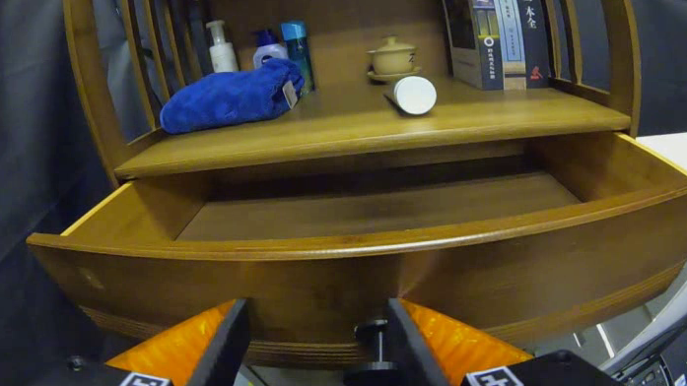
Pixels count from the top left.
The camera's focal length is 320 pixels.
Which is closer: pixel [477, 114], pixel [70, 88]?
pixel [477, 114]
Which is closer: pixel [236, 46], pixel [191, 227]?
pixel [191, 227]
Which is closer: pixel [309, 261], pixel [574, 141]?
pixel [309, 261]
Find the distance between pixel [380, 122] and pixel [574, 141].
0.234 m
Can you tell how far pixel [380, 122] is from the camera?
0.287 m
